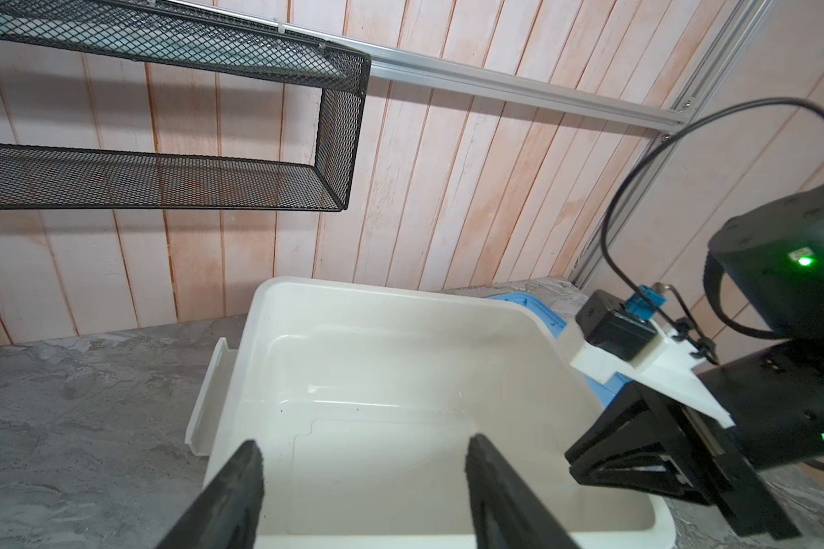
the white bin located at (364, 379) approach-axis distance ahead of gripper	25.0 centimeters
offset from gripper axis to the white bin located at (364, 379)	0.6 centimeters to the right and 22.0 centimeters down
